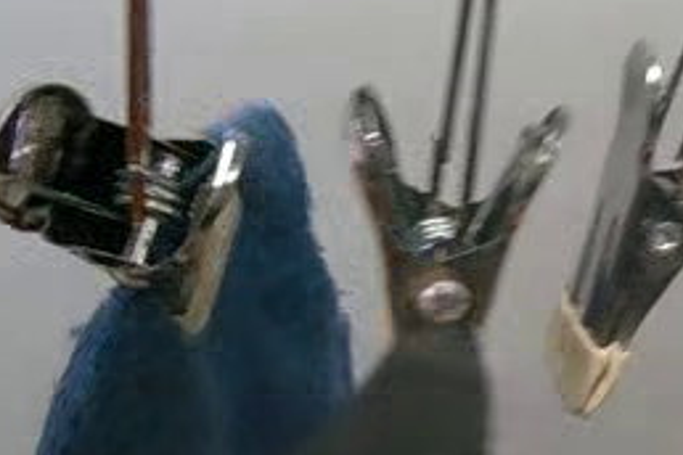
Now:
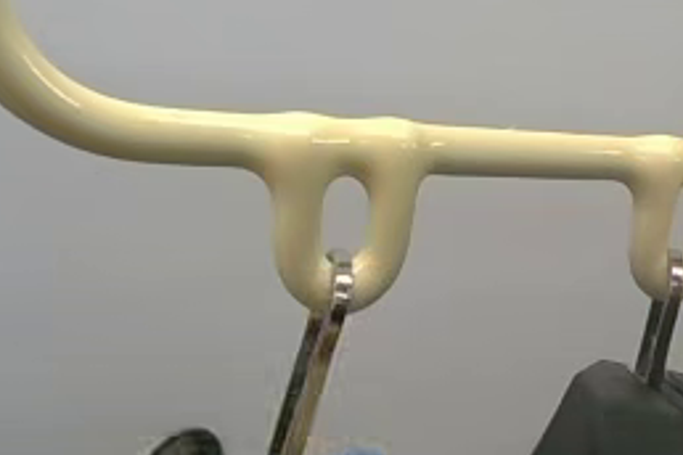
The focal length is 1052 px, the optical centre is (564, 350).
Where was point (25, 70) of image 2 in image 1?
moved
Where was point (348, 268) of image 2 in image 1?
moved
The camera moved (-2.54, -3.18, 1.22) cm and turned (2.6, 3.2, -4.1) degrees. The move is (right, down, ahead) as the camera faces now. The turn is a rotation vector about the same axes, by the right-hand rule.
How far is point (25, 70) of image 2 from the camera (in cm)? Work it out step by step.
Match in image 1: it moved, so can't triangulate
Depth by eye: about 8.8 cm
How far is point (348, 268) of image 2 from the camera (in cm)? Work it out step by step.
Match in image 1: it moved, so can't triangulate
Depth by eye: about 10.8 cm
